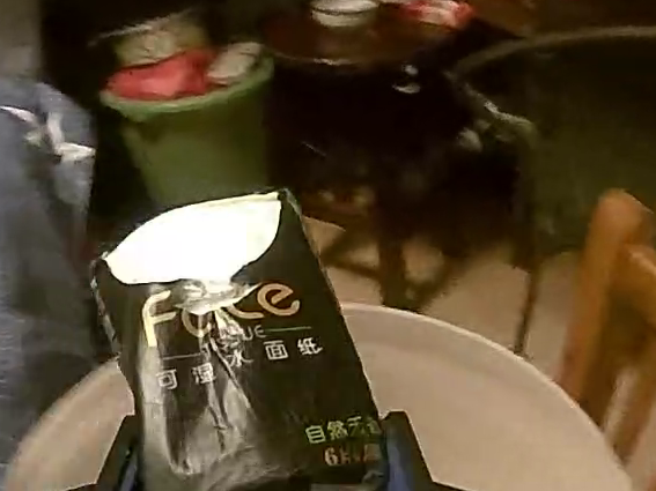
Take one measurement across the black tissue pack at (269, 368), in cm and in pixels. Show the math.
Physical size ≈ 3.9 cm
Edges: (134, 398), (354, 350)
Size in the image = √((354 − 134)² + (398 − 350)²) = 225 px
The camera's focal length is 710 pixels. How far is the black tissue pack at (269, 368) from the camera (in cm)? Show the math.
Distance = focal length × physical size / size in the image = 710 × 3.9 / 225 = 12.3 cm
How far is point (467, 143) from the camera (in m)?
1.383
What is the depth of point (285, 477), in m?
0.109
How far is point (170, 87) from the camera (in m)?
1.263
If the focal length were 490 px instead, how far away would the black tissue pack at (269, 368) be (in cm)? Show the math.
Distance = focal length × physical size / size in the image = 490 × 3.9 / 225 = 8.5 cm
